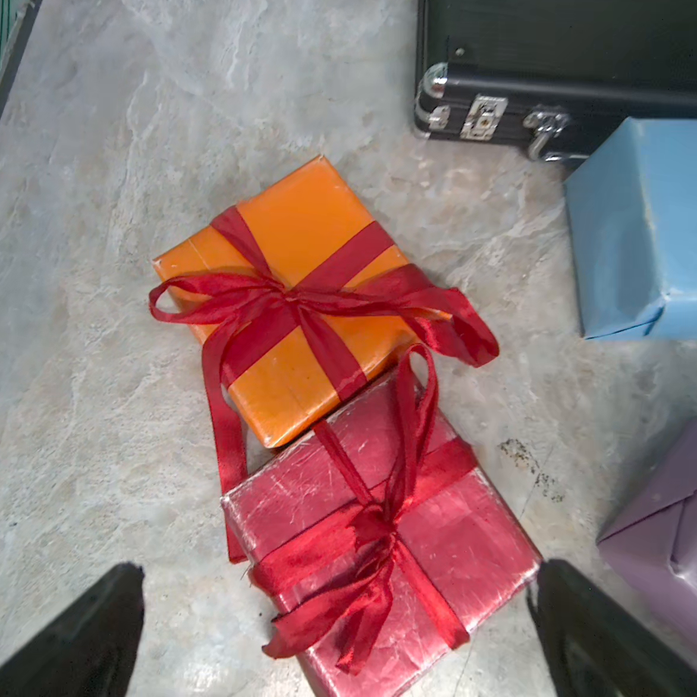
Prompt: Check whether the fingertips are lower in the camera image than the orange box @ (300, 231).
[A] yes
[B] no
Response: A

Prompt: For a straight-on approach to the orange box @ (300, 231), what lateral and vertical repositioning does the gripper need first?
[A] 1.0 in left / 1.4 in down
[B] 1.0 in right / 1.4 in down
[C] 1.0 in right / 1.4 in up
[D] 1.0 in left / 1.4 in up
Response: D

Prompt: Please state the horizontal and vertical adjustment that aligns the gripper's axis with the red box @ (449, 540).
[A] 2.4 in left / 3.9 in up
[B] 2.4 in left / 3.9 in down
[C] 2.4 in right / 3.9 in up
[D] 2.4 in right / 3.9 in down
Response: D

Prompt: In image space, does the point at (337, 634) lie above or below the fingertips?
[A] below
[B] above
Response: A

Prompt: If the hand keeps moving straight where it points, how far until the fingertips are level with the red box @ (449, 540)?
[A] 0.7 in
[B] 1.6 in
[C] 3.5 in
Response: C

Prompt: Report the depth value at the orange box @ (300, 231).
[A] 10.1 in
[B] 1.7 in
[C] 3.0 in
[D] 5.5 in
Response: A

